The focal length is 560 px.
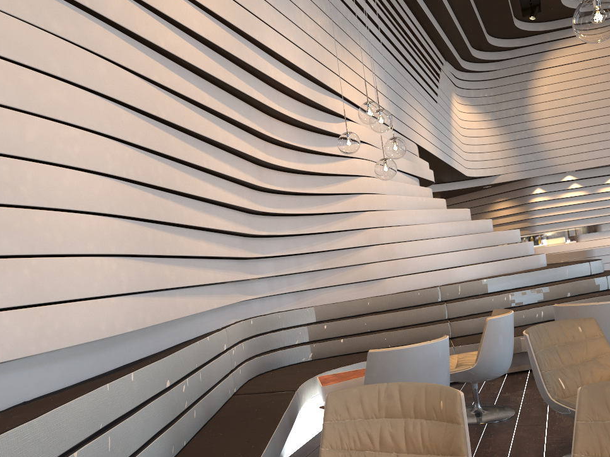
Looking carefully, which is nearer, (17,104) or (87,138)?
(17,104)

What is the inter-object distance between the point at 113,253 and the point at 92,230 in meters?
0.16

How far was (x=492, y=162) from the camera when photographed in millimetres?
12998

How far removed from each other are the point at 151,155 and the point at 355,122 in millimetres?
3281

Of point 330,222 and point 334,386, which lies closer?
point 334,386

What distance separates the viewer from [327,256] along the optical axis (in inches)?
221

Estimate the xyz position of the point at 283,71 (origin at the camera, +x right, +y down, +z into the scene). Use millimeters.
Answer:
(-164, -1205, 4466)

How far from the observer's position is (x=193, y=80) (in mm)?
3407

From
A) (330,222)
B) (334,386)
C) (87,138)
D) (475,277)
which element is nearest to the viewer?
(87,138)

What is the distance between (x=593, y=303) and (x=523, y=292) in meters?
2.31

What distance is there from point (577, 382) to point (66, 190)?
110 inches

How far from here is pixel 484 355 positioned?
12.6 feet

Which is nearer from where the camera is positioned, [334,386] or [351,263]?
[334,386]

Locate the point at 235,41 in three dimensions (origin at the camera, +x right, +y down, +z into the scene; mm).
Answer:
(-455, -1212, 3785)

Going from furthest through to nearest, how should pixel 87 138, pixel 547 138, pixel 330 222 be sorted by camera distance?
pixel 547 138
pixel 330 222
pixel 87 138

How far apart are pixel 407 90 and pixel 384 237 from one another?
3.08 meters

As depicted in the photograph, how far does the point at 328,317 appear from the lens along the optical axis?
5.61 metres

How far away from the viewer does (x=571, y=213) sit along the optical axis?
13430 mm

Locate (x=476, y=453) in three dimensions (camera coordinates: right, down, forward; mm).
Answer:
(1055, 1381, 3300)

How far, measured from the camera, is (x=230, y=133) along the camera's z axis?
3.90 metres

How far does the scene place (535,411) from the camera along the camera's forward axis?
399 cm

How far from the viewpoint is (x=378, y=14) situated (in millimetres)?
7316

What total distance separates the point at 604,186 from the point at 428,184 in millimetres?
6794
